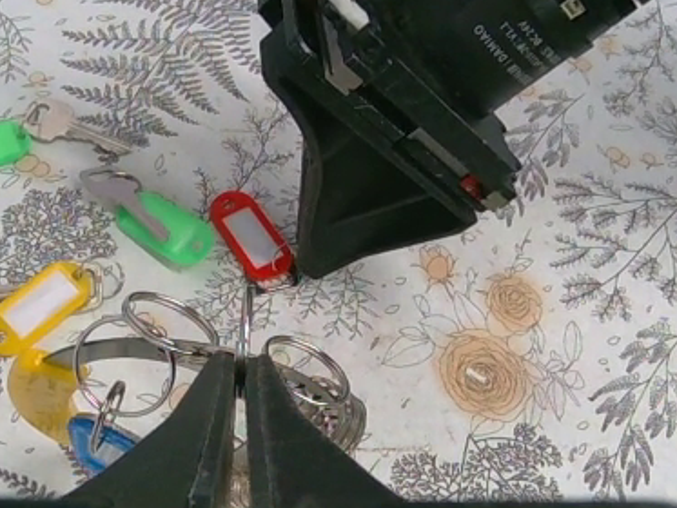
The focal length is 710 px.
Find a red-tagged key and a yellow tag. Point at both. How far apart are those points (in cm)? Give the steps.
Red-tagged key: pixel (264, 256), depth ≈ 30.8 cm
Yellow tag: pixel (55, 293), depth ≈ 28.4 cm
Difference in the image plane ≈ 8.6 cm
Depth difference = 30.8 - 28.4 = 2.4 cm
Total distance = sqrt(difference in the image plane^2 + depth difference^2) = sqrt(8.6^2 + 2.4^2) = 8.9 cm
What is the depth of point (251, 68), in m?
0.365
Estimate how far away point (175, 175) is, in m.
0.327
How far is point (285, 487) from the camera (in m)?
0.080
